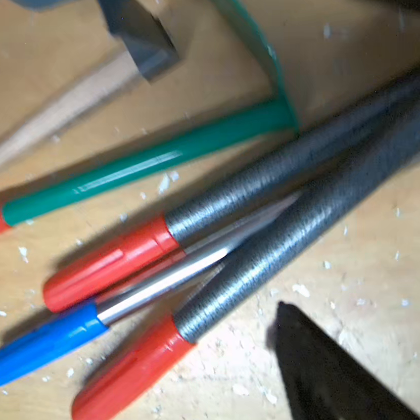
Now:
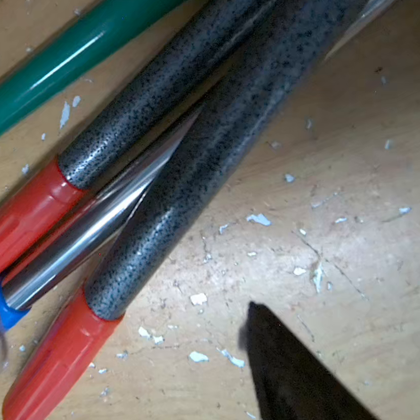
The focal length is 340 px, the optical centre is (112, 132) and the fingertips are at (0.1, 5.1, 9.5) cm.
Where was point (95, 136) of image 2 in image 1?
[197, 206]
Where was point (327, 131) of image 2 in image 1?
[357, 238]
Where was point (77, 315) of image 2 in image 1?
[165, 334]
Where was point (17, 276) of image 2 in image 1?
[110, 298]
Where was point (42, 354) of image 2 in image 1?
[127, 361]
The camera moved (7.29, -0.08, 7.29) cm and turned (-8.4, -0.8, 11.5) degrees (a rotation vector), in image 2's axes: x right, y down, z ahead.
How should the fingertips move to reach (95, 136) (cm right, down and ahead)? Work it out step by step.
Match in image 1: (197, 206)
Lens distortion: small
With the camera's turn undone = (197, 206) rotated by (8.4, 0.8, -11.5) degrees = (208, 137)
Shift in x = 208 − 95 = 113 px
Pixels from centre = 208 − 112 = 96 px
Depth = (focal length × move right − pixels from centre × move ahead) ÷ shift = (340 × 7.29 − 96 × 7.29) ÷ 113 = (2478.6 − 699.84) ÷ 113 = 1778.76 ÷ 113 = 15.7 cm
Right of the camera = (x − centre x) × depth ÷ focal length = (95 − 112) × 15.7 ÷ 340 = -0.8 cm
Down from the camera = (y − centre y) × depth ÷ focal length = (136 − 132) × 15.7 ÷ 340 = 0.2 cm
Offset = (right, down, depth) − fingertips = (-0.8, 0.2, 15.7) − (0.1, 5.1, 9.5) = (-0.9, -4.9, 6.2) cm
Between the fingers? no
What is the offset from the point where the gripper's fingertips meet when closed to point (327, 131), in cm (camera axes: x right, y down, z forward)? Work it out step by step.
Match in image 1: (357, 238)
Lens distortion: small
With the camera's turn undone = (357, 238) rotated by (8.4, 0.8, -11.5) degrees = (369, 136)
Shift in x = 369 − 327 = 42 px
Pixels from centre = 369 − 112 = 257 px
Depth = (focal length × move right − pixels from centre × move ahead) ÷ shift = (340 × 7.29 − 257 × 7.29) ÷ 42 = (2478.6 − 1873.53) ÷ 42 = 605.07 ÷ 42 = 14.4 cm
Right of the camera = (x − centre x) × depth ÷ focal length = (327 − 112) × 14.4 ÷ 340 = 9.1 cm
Down from the camera = (y − centre y) × depth ÷ focal length = (131 − 132) × 14.4 ÷ 340 = 0.0 cm
Offset = (right, down, depth) − fingertips = (9.1, 0.0, 14.4) − (0.1, 5.1, 9.5) = (9.0, -5.1, 4.9) cm
Between the fingers? no
